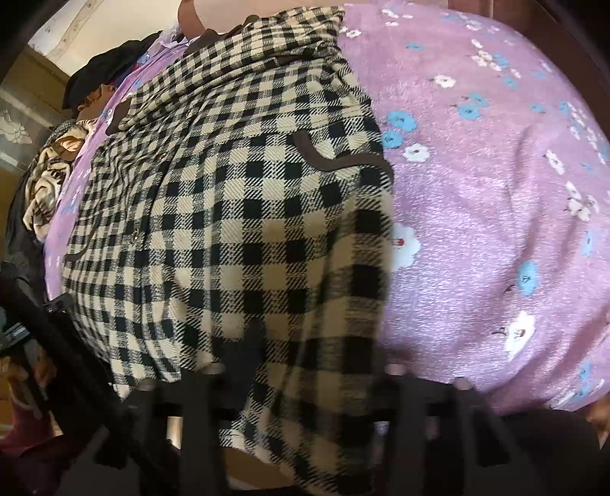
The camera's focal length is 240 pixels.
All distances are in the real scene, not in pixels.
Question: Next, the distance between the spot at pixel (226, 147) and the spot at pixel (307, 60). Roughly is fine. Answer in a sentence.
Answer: The estimated distance from the spot at pixel (307, 60) to the spot at pixel (226, 147) is 0.14 m.

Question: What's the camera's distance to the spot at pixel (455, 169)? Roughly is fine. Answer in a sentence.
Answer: In camera coordinates, the spot at pixel (455, 169) has a depth of 0.12 m.

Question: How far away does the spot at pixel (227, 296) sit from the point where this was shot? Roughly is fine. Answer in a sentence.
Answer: The distance from the camera to the spot at pixel (227, 296) is 0.13 m.

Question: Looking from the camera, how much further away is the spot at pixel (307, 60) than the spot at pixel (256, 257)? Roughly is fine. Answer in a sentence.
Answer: Taking the spot at pixel (256, 257) as the reference, the spot at pixel (307, 60) is farther away by 0.05 m.

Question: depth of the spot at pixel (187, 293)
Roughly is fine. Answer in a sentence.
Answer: From the lens, the spot at pixel (187, 293) is about 0.14 m away.

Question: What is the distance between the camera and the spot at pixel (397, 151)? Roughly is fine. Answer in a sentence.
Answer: Looking through the camera, the spot at pixel (397, 151) is about 0.13 m away.

